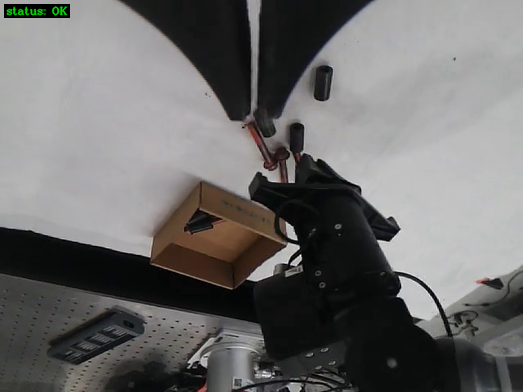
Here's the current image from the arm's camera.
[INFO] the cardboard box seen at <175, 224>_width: 160 millimetres.
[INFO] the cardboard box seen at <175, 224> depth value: 565 millimetres.
